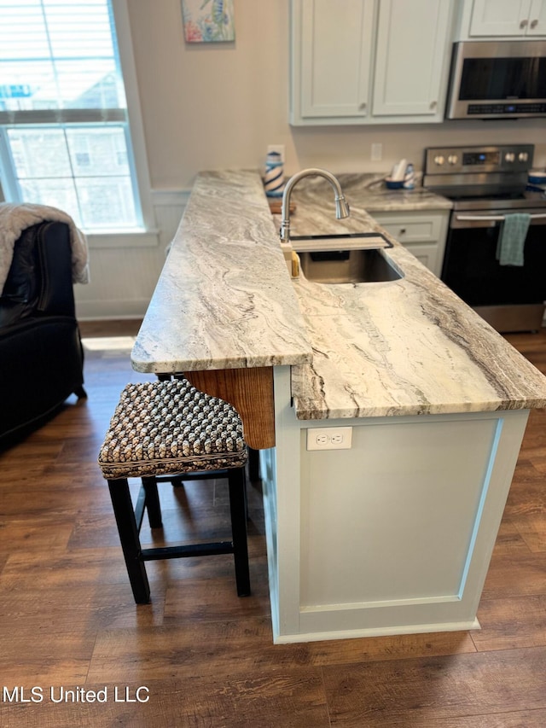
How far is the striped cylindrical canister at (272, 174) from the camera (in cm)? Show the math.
Opposite edges: (273, 150), (273, 197)
Real span ≈ 28.9 cm
Span in the image = 197 − 150 = 47 px
Focal length ≈ 510 px
Depth = focal length × real span / span in the image = 510 × 28.9 / 47 = 313.6 cm
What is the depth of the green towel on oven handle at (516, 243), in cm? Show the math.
Opposite edges: (517, 213), (508, 266)
Real span ≈ 32.5 cm
Span in the image = √((517 − 508)² + (266 − 213)²) = 54 px
Depth = focal length × real span / span in the image = 510 × 32.5 / 54 = 306.9 cm
